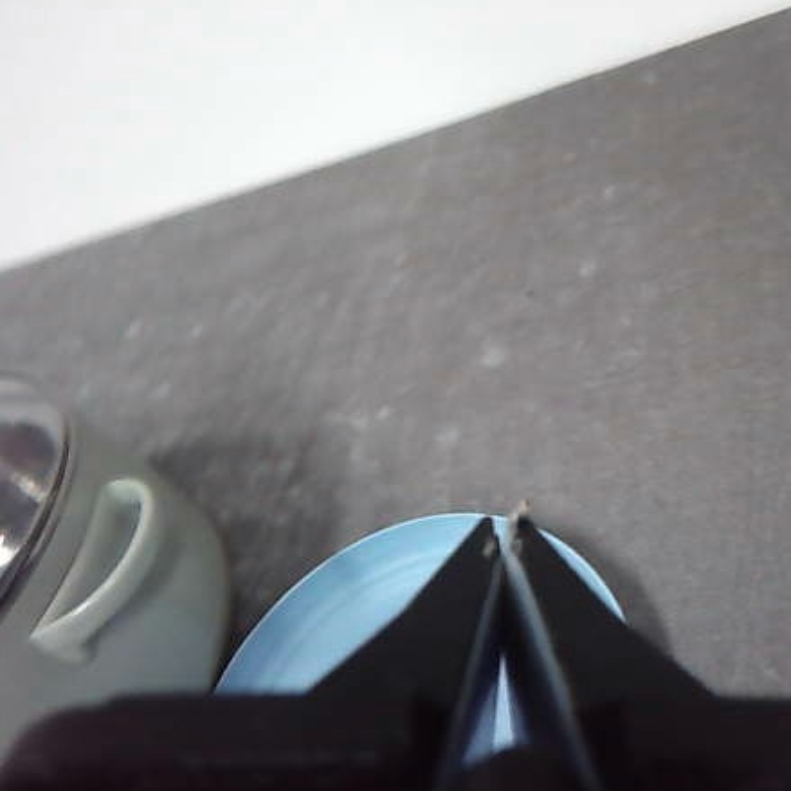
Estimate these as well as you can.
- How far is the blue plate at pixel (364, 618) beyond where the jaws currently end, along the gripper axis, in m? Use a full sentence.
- Only counting the approach direction, the blue plate at pixel (364, 618) is forward of the fingertip plane by 0.213 m.
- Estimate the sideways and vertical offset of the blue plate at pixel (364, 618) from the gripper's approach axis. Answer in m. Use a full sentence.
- To line the gripper up with the blue plate at pixel (364, 618) in its own frame, it should move 0.067 m to the left and 0.179 m down.
